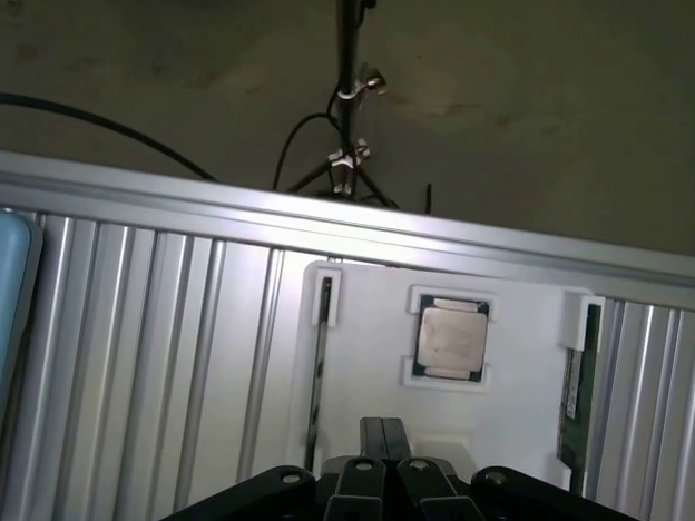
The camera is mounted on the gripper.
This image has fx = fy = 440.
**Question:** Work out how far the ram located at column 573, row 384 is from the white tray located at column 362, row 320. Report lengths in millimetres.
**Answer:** 144 millimetres.

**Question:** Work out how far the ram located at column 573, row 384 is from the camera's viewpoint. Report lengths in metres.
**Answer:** 0.282 metres.

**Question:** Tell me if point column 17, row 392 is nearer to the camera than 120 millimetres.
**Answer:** No.

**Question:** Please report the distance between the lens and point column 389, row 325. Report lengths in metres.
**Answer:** 0.291 metres.

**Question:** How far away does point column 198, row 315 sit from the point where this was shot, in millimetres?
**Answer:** 297 millimetres.

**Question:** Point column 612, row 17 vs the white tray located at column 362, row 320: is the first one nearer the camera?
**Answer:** No.

